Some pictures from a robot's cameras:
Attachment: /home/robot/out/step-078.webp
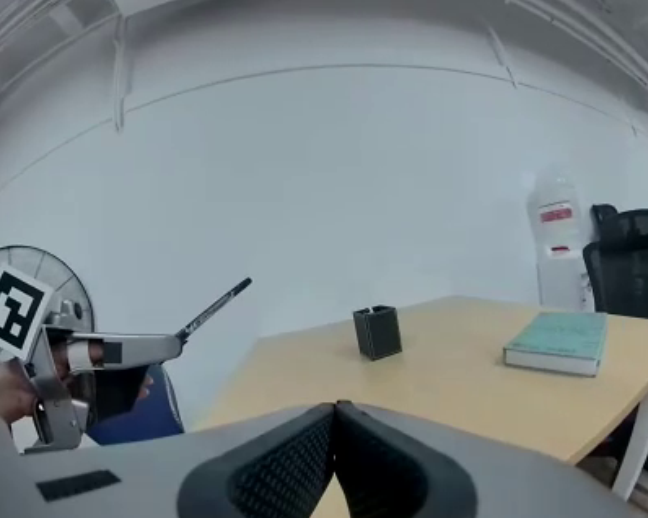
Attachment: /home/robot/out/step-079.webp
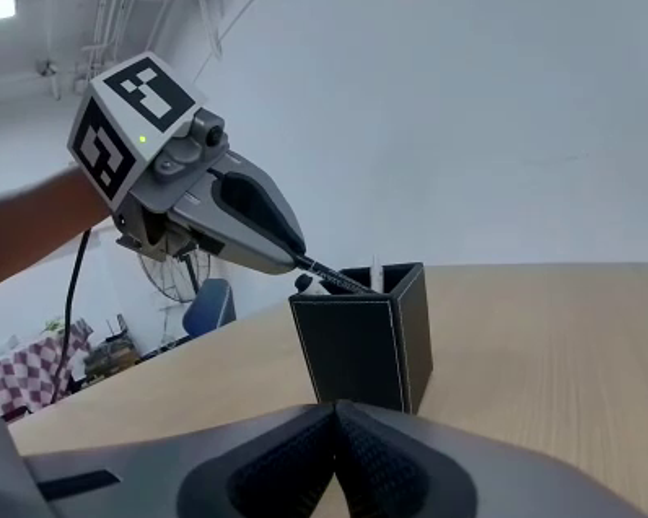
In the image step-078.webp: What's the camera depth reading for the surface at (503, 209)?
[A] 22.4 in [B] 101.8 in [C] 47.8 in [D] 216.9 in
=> [C]
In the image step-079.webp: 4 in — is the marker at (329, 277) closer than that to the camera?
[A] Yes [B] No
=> [B]
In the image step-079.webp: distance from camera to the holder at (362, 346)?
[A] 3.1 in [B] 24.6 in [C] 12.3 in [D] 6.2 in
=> [D]
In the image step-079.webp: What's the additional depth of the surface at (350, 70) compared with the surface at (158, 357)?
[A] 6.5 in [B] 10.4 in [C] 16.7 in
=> [B]
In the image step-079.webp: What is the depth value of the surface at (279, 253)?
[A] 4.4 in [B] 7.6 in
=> [B]
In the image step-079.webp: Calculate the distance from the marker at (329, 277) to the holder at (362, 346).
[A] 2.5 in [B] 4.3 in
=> [A]
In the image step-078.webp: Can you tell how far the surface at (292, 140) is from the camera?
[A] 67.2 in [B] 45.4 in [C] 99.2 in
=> [B]
